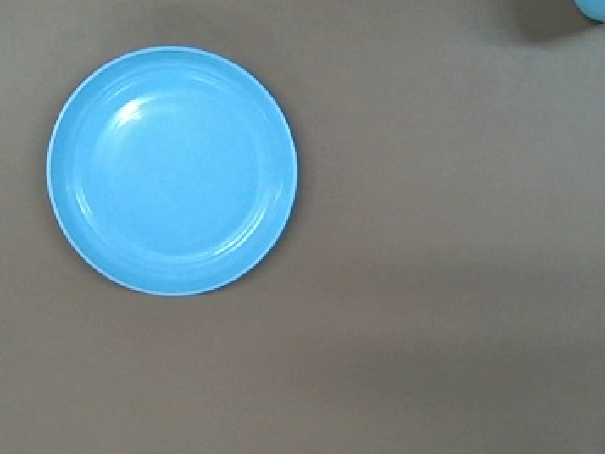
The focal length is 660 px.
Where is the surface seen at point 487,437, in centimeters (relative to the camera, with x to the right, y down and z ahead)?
(16.3, 18.9, 60.3)

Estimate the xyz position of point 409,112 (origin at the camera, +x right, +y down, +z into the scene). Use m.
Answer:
(0.086, -0.094, 0.555)

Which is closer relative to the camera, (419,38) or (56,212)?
(56,212)

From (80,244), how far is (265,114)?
0.602 feet

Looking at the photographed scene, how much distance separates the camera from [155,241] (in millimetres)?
535

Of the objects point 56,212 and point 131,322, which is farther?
point 131,322

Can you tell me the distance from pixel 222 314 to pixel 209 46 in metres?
0.22

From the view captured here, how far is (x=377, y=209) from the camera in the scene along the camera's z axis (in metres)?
0.56

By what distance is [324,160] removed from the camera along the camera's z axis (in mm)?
552

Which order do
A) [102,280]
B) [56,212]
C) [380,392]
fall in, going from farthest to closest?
[380,392]
[102,280]
[56,212]

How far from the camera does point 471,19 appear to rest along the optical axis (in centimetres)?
55.1

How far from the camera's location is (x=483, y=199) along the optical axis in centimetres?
57.2

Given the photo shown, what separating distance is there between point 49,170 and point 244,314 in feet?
0.66

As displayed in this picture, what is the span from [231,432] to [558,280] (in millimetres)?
313

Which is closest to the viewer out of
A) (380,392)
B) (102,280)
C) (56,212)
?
(56,212)

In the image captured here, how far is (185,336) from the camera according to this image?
0.56 meters

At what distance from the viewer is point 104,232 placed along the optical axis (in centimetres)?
52.7

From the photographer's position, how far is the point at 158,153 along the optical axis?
1.729 feet

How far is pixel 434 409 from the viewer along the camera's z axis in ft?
1.95

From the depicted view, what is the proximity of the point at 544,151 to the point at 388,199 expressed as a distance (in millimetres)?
135

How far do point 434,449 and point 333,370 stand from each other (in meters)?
0.12

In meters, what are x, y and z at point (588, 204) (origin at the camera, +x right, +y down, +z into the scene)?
(0.240, -0.019, 0.584)

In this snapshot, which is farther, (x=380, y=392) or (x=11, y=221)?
(x=380, y=392)
